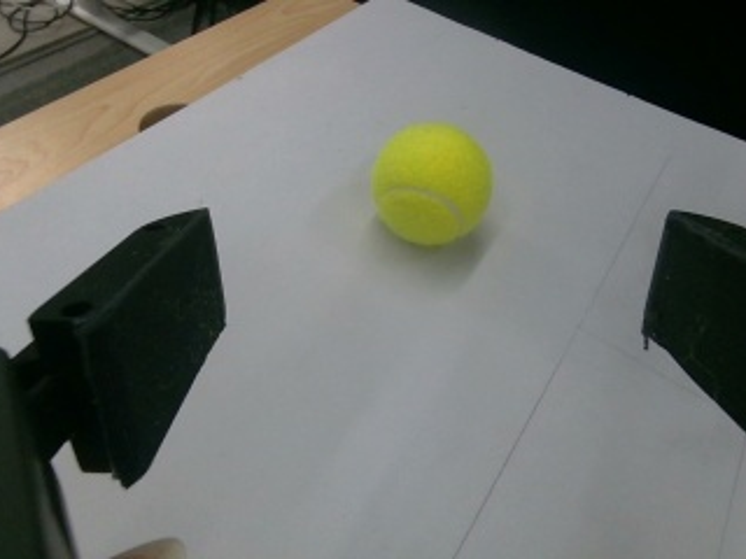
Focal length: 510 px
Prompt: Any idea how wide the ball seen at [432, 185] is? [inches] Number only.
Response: 2.5

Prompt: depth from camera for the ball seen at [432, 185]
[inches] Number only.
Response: 9.9

